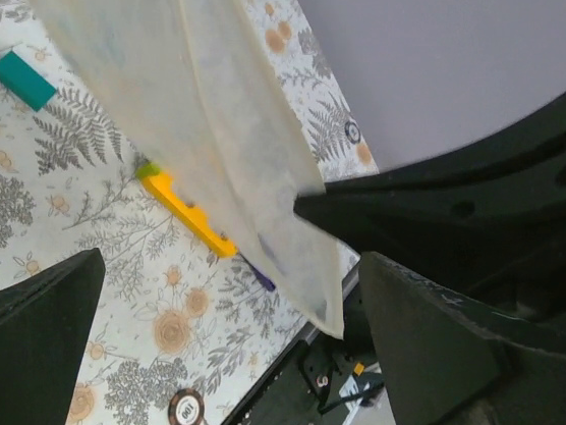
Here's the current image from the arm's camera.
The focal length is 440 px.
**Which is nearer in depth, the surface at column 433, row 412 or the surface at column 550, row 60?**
The surface at column 433, row 412.

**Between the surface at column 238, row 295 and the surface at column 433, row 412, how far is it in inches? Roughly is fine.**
16 inches.

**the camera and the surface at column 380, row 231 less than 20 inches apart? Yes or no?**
Yes.

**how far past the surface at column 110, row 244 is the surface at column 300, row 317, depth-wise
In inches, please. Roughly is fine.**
6 inches.

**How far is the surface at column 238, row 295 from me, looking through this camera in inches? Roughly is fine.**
19 inches.

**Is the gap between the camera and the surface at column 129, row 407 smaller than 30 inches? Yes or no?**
Yes.

